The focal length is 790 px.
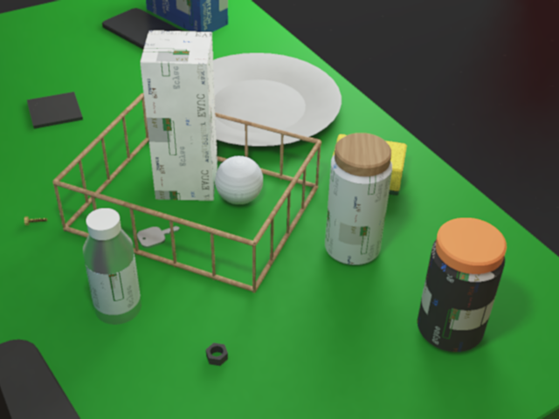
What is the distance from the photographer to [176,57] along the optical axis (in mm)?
833

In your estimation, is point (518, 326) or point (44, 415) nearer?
point (44, 415)

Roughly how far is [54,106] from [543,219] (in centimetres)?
122.3

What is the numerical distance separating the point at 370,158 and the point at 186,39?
24.5 cm

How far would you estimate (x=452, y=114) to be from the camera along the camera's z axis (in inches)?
85.67

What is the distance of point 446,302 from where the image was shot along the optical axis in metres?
0.74

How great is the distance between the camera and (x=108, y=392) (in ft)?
2.44

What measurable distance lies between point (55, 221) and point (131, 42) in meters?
0.41

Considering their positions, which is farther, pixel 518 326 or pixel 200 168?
pixel 200 168

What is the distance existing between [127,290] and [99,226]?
82 millimetres

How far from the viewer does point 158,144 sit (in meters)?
0.90

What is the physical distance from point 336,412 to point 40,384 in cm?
27.6

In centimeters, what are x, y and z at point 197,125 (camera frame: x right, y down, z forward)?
(-9.0, -9.3, 87.8)

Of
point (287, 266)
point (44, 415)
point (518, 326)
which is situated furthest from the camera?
point (287, 266)

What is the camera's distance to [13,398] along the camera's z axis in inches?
28.57

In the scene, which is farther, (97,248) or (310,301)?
(310,301)

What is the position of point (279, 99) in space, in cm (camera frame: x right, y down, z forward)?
(0.1, -15.4, 111.0)

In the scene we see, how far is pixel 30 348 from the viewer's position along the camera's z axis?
0.77 metres

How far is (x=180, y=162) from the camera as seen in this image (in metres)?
0.91

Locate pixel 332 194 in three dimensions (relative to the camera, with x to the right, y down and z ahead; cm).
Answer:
(5.5, -1.6, 82.5)

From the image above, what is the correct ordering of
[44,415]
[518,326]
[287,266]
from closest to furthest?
[44,415] → [518,326] → [287,266]

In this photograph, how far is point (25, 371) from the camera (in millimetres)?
748

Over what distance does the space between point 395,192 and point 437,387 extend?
0.28 metres
